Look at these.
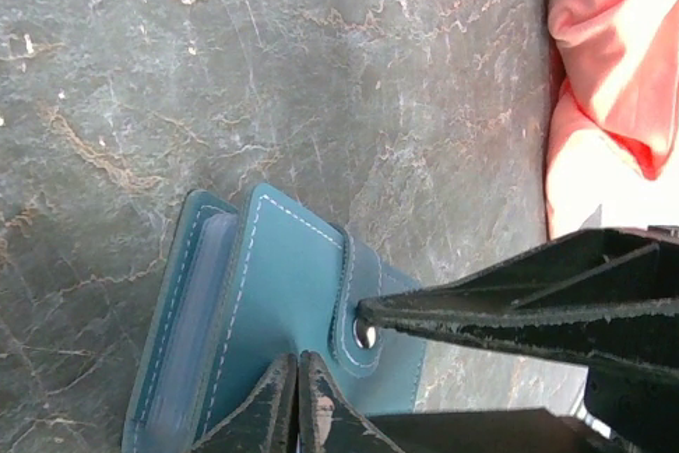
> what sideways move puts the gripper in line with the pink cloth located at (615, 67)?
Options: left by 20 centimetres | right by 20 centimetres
right by 20 centimetres
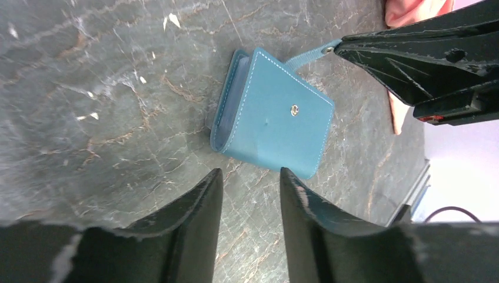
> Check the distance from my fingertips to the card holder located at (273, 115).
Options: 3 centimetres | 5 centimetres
5 centimetres
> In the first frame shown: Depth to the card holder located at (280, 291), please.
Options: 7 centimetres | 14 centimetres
14 centimetres
